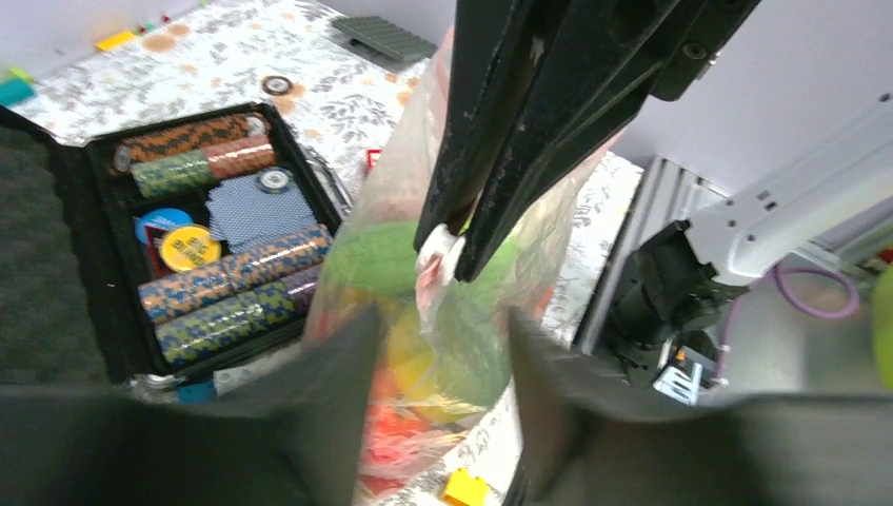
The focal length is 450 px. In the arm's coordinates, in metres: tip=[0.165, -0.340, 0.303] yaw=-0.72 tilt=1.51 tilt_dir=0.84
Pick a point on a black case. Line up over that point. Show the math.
Black case: pixel (100, 197)
Where the gripper would land: (442, 314)
Offset right in the image ≈ -0.290 m
Offset up in the image ≈ 0.227 m
Image right, in the arm's axes = (cos(yaw), sin(yaw)) = (cos(-0.72), sin(-0.72)) = (0.752, -0.659)
Image up, in the arm's axes = (-sin(yaw), cos(yaw)) = (0.659, 0.752)
Move = offset right × image right + offset up × image up = -0.290 × (0.752, -0.659) + 0.227 × (0.659, 0.752) = (-0.068, 0.362) m
Goal = tip + move = (0.165, -0.340) + (-0.068, 0.362) = (0.097, 0.022) m
Length of the move = √((-0.068)² + 0.362²) = 0.368 m
Lined up already (within 0.02 m)? 0.368 ≥ 0.02, so no
